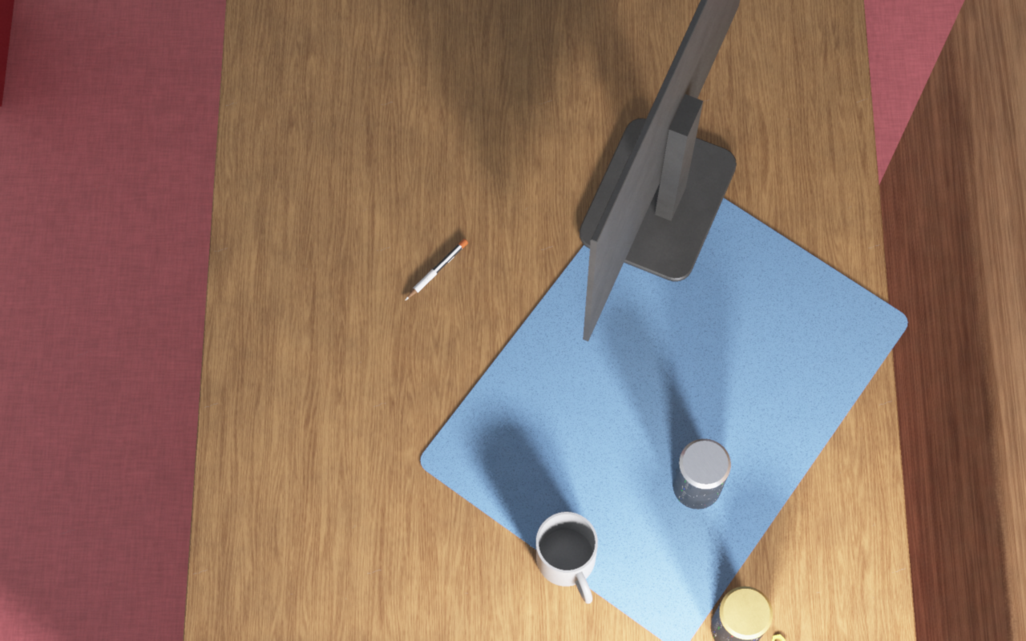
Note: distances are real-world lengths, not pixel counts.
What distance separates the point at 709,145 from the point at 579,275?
273 millimetres

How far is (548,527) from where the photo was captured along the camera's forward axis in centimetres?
217.8

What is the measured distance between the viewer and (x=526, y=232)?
2.377 meters

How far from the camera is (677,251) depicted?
2351 millimetres

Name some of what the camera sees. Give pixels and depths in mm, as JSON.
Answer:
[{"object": "monitor", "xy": [667, 163], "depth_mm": 2205}, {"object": "pen", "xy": [438, 268], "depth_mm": 2351}]

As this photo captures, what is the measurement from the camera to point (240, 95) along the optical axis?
2458mm

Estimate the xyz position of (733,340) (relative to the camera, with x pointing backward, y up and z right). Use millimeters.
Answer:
(-2315, -27, 306)

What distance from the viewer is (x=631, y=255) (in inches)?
92.48

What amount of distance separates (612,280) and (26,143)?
1.712 metres

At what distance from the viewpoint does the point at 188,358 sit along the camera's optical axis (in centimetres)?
327.1

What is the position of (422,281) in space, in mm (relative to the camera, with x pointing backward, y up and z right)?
(-2344, 55, -128)

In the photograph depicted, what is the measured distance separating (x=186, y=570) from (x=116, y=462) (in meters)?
0.257

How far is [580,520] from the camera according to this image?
7.064 ft

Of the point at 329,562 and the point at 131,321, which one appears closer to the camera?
the point at 329,562

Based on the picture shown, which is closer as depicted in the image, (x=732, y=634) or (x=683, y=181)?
(x=732, y=634)

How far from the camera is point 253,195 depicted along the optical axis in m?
2.403

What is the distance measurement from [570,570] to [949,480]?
2.893 feet
